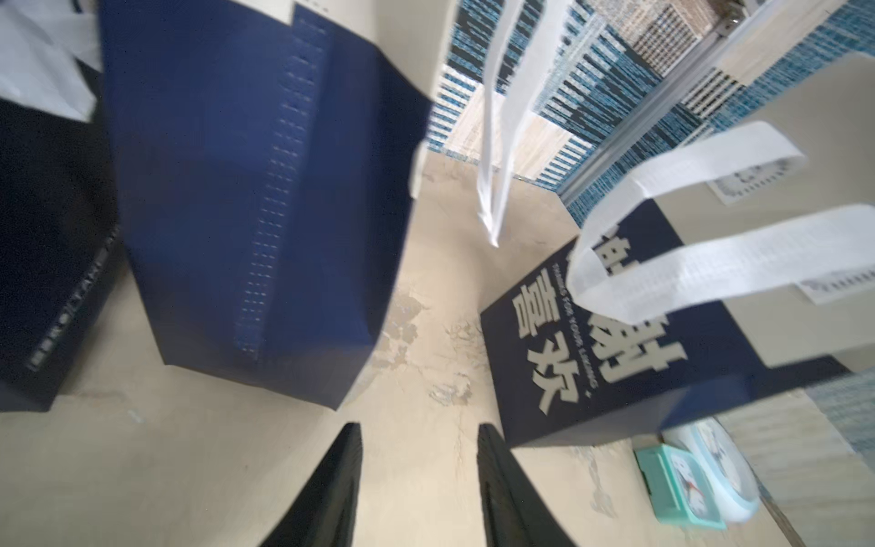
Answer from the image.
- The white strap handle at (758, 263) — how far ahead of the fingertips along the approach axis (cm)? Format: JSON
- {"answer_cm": 4.5}
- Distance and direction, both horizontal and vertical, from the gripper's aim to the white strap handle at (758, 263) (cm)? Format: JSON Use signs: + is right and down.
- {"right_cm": 13.1, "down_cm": -3.5}
